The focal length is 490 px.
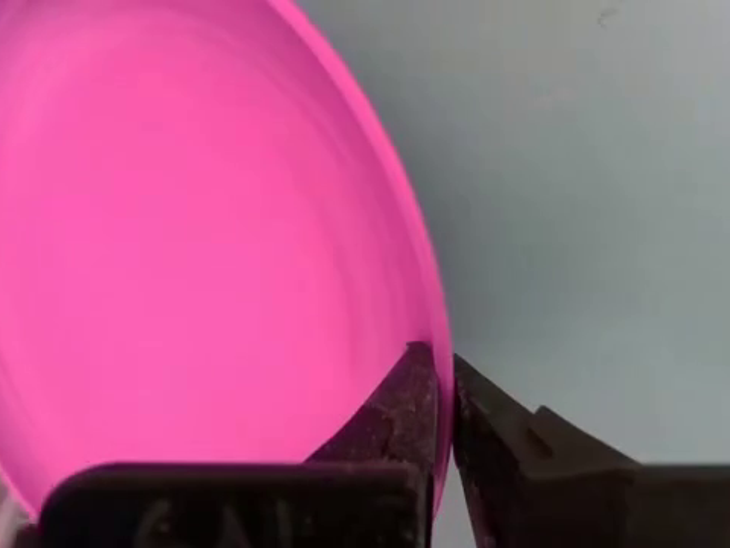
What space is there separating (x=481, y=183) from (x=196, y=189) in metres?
0.080

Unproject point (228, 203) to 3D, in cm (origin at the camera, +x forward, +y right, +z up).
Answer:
(14.0, -3.8, 2.0)

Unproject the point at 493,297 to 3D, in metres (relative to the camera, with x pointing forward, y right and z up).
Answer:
(0.121, 0.032, -0.006)

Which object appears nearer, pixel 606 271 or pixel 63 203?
pixel 606 271

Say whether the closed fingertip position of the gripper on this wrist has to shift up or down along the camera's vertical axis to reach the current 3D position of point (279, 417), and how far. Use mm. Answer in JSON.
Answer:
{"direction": "down", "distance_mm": 23}

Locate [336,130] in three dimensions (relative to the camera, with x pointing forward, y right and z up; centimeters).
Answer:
(11.7, -0.7, 3.4)

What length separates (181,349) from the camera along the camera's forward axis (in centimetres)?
15.6

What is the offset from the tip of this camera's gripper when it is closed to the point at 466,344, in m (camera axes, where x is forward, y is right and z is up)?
(0.018, 0.011, 0.001)

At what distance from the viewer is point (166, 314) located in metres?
0.156

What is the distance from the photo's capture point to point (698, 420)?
0.358 ft

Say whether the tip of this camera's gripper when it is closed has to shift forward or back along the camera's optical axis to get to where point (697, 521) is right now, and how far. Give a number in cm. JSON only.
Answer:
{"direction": "back", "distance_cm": 7.3}

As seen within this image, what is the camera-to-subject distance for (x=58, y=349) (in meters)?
0.175

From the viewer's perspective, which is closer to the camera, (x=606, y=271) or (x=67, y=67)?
(x=606, y=271)

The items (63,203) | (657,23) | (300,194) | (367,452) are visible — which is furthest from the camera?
(63,203)

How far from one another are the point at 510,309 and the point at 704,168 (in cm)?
5.1

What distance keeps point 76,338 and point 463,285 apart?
134 millimetres

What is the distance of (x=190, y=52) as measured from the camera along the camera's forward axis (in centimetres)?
13.2

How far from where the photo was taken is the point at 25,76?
15.5cm

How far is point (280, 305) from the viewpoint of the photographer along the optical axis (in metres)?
0.139

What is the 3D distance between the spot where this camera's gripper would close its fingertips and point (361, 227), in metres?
0.037

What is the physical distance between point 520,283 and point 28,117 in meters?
0.159

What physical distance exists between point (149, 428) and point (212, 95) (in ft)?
0.357

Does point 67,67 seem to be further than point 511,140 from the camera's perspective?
Yes

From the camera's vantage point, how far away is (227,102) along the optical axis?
13.2 centimetres

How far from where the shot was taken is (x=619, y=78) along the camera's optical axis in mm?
102

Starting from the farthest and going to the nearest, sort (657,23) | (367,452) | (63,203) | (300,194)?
(63,203), (300,194), (657,23), (367,452)

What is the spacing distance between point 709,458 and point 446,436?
0.225ft
